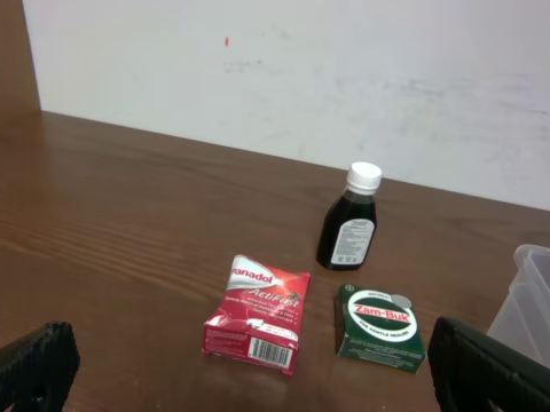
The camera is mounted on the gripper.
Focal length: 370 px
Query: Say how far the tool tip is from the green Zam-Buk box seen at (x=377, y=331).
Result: ~0.227 meters
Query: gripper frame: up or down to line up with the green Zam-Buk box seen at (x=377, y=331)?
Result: down
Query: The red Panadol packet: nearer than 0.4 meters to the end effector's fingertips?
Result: yes
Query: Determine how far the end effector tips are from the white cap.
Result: ~0.271 meters
